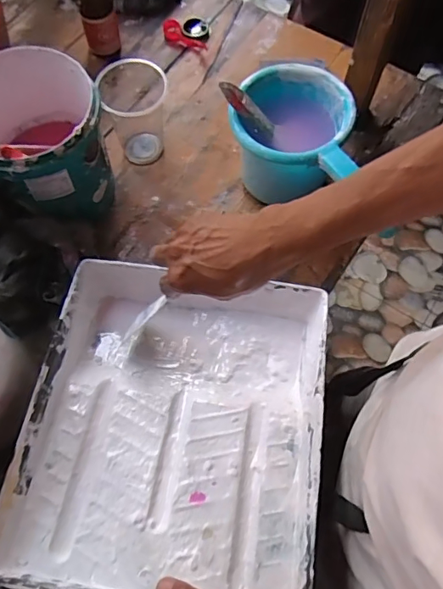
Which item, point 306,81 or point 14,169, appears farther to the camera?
point 306,81

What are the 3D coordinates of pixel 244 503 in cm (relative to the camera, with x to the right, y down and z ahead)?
(2.3, 20.9, 47.3)

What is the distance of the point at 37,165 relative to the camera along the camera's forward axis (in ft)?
1.70

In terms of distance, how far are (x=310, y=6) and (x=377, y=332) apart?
0.93 meters

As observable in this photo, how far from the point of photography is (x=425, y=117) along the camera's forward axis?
74.1 cm

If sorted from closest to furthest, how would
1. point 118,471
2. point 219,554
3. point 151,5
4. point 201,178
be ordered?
point 219,554 → point 118,471 → point 201,178 → point 151,5

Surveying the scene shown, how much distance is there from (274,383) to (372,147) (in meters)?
0.39

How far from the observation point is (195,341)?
0.58 metres

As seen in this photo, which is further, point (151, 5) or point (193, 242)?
point (151, 5)

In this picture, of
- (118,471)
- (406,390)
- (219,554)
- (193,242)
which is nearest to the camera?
(406,390)

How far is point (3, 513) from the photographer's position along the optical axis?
0.44m

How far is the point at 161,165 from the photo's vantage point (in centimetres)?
70.7

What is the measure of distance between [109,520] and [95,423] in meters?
0.10

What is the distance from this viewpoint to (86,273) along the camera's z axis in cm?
57.0

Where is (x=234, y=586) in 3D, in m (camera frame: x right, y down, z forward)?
(0.012, 0.268, 0.430)

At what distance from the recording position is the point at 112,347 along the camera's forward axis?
22.81 inches

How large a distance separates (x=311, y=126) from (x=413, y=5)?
4.345ft

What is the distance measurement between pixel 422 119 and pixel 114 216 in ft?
1.56

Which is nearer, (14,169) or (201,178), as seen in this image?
(14,169)

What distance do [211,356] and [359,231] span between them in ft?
0.89

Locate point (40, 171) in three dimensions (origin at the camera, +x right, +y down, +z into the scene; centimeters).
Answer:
(-19.6, -13.3, 52.3)

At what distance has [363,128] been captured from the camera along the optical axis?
725 millimetres

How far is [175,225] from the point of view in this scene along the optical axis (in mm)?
671
